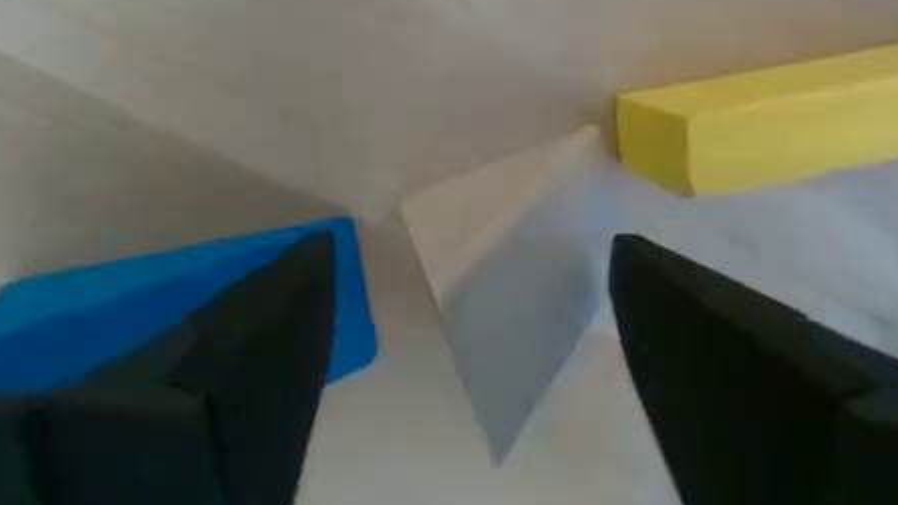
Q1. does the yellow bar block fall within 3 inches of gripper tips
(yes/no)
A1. yes

